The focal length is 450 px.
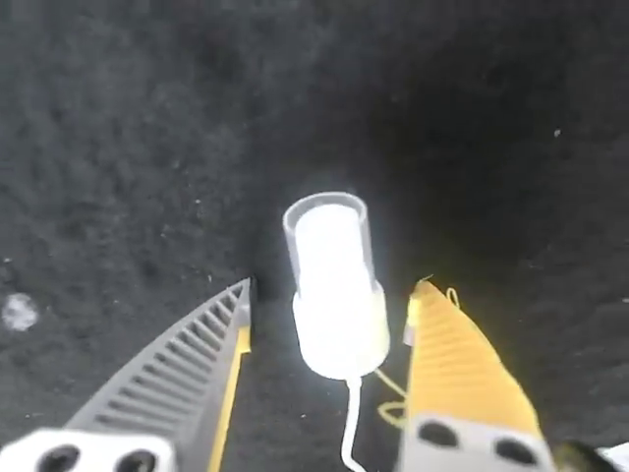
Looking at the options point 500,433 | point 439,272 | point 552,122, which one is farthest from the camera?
point 439,272

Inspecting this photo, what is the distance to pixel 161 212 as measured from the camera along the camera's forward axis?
0.397 ft

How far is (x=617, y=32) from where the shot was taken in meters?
0.09

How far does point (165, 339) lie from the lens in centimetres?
10.3

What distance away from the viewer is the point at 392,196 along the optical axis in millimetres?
115

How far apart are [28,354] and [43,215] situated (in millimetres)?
65

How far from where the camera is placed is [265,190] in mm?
115

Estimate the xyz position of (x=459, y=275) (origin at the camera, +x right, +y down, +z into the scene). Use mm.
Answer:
(46, 13, 129)

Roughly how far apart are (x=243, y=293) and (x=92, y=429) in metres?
0.05

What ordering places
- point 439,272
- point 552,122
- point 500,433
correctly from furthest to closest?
point 439,272
point 552,122
point 500,433

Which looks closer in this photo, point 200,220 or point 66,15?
point 66,15

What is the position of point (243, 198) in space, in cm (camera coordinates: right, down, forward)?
(-1.5, -0.8, 11.7)

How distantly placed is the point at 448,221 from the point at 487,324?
0.138 feet

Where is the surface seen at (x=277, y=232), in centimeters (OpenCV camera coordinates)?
(-0.7, 0.1, 12.3)

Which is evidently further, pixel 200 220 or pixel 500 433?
pixel 200 220

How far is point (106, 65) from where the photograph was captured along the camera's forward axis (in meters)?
0.10

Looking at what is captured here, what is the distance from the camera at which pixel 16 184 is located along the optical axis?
0.12m

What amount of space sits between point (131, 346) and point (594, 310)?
147 millimetres

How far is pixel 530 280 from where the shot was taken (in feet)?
0.42

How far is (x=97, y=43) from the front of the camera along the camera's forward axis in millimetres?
96

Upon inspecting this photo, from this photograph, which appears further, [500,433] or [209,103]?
[209,103]

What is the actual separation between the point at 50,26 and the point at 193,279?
7.3cm

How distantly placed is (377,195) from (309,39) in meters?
0.04
